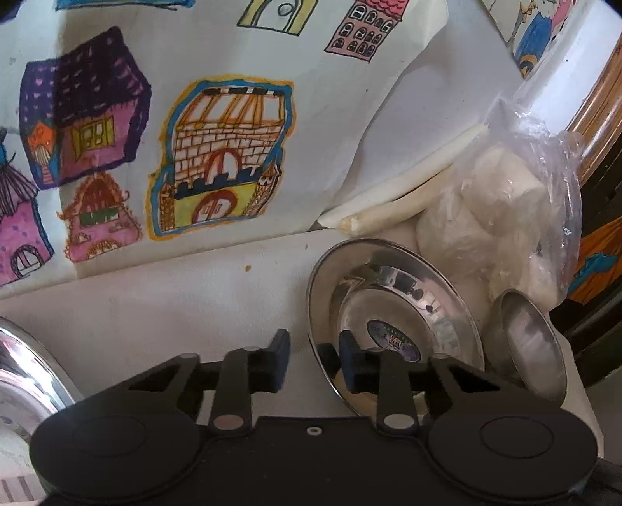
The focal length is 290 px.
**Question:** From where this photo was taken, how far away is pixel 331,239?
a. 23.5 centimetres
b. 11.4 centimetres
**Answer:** a. 23.5 centimetres

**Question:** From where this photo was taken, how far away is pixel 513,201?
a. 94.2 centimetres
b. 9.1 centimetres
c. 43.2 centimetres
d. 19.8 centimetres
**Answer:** d. 19.8 centimetres

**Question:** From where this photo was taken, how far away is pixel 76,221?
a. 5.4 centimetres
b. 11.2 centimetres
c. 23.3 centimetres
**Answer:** b. 11.2 centimetres

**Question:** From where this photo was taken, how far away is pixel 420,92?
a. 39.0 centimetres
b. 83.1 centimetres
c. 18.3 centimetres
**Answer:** c. 18.3 centimetres

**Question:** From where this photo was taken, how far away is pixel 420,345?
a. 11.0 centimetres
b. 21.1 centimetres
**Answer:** b. 21.1 centimetres

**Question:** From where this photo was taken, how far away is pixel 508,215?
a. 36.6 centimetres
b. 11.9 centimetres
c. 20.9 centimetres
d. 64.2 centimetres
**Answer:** c. 20.9 centimetres

